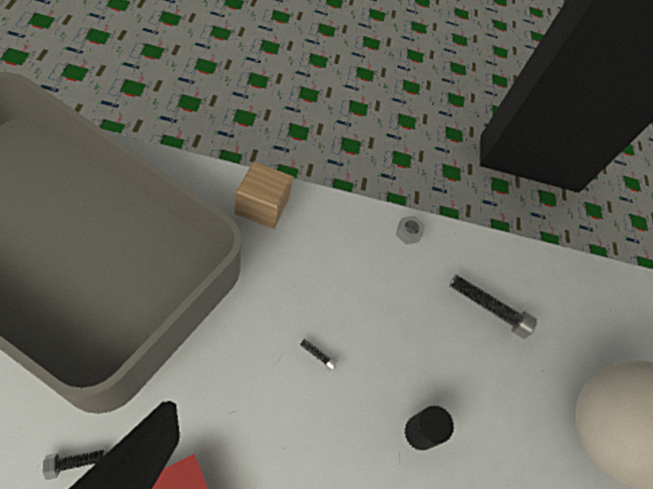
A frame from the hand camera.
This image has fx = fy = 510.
What's the depth to the bolt located at (319, 356)? Answer in a sentence.
The bolt located at (319, 356) sits about 282 mm away.
What's the depth to the ball located at (637, 426)? Answer in a sentence.
The ball located at (637, 426) sits about 237 mm away.
What's the depth to the nut located at (415, 226)? Answer in a sentence.
The nut located at (415, 226) sits about 336 mm away.
